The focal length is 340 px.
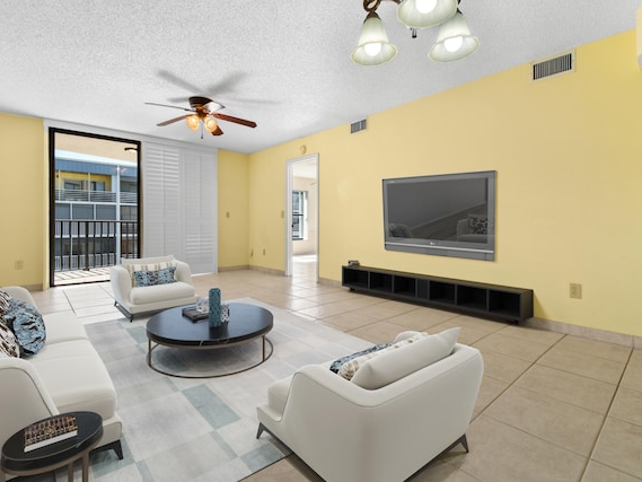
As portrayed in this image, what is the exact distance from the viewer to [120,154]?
9184 millimetres

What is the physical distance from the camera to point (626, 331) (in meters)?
3.10

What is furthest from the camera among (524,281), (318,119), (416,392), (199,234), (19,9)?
(199,234)

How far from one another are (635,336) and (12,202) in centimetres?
844

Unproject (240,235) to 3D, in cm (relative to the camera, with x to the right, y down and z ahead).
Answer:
(-195, -14, 840)

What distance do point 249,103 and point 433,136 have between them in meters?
2.65

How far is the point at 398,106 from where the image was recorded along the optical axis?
5.01m

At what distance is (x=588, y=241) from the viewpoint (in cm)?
331

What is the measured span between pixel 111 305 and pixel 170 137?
3.67 metres

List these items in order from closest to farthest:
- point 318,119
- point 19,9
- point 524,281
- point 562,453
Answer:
point 562,453
point 19,9
point 524,281
point 318,119

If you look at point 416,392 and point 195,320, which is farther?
point 195,320

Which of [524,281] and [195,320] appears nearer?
[195,320]

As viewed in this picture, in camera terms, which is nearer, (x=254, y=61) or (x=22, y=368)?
(x=22, y=368)

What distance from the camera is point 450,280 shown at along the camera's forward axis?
171 inches

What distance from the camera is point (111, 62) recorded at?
12.3 feet

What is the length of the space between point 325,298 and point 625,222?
11.8ft

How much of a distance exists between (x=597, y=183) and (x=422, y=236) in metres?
2.05

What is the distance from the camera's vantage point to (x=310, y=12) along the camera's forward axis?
2.83m

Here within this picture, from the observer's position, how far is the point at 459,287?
4185 mm

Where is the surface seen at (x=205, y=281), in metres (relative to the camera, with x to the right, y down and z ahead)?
(-2.26, 0.80, 6.78)

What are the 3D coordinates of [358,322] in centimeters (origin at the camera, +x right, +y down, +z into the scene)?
(44, 94, 393)

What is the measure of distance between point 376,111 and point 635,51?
9.94ft

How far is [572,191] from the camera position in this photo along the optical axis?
3395mm
